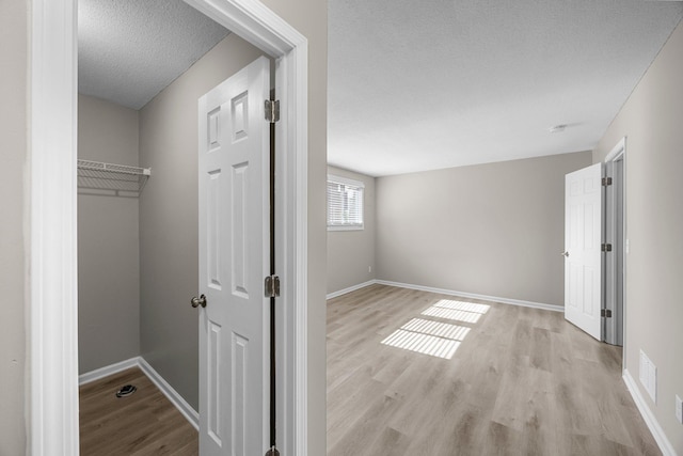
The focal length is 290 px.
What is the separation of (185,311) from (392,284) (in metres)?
4.78

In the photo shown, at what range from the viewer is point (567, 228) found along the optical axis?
3928mm

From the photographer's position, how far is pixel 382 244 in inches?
250

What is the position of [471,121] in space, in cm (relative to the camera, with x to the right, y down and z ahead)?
(138, -113, 304)

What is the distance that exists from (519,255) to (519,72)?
3574 mm

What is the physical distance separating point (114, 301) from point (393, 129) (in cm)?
326

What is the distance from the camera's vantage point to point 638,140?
219cm

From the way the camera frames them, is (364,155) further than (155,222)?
Yes

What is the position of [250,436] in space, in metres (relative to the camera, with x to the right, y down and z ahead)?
(-0.40, 0.92, 1.27)

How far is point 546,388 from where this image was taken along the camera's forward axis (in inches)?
92.1

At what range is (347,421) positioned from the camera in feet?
6.46

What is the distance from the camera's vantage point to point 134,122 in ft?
8.50

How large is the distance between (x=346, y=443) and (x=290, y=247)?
1.44 metres

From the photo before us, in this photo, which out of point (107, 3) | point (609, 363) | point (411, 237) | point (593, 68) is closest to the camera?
point (107, 3)

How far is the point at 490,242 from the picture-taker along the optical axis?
16.6ft

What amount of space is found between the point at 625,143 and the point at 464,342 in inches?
95.1

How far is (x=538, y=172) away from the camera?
15.1 ft

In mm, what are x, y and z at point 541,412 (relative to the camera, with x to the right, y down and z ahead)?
(1422, 1312, 2035)

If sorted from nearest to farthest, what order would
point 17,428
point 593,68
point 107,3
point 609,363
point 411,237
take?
point 17,428 < point 107,3 < point 593,68 < point 609,363 < point 411,237

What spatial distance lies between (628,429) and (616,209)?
7.34 feet

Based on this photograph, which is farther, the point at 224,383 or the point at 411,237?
the point at 411,237

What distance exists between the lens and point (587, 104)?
2.61 metres
